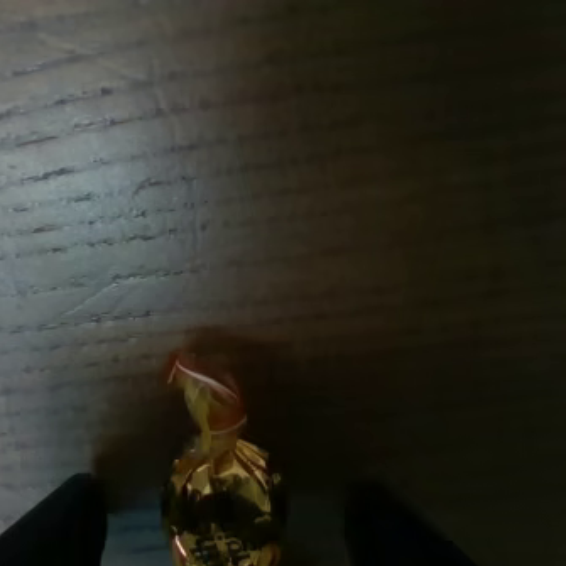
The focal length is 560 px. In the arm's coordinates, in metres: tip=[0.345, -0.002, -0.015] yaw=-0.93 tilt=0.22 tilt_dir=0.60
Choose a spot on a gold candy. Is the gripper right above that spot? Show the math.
Gold candy: at (223, 506)
Going straight down, the gripper lands at: (235, 479)
Offset right in the picture ≈ -0.002 m
Offset up in the picture ≈ 0.005 m, after correcting for the viewing angle (in raw pixels, the point is below the landing spot)
Picture right, in the arm's axes = (cos(yaw), sin(yaw)) = (cos(-0.93), sin(-0.93)) = (0.598, -0.802)
Picture up, in the arm's axes = (-sin(yaw), cos(yaw)) = (0.802, 0.598)
Move = offset right * picture right + offset up * picture up = -0.002 * (0.598, -0.802) + 0.005 * (0.802, 0.598) = (0.003, 0.005) m
Target = tip + move = (0.345, -0.002) + (0.003, 0.005) = (0.348, 0.003) m
Length of the move = sqrt(0.003^2 + 0.005^2) = 0.006 m
Lined up (within 0.02 m)? 0.006 < 0.02, so yes
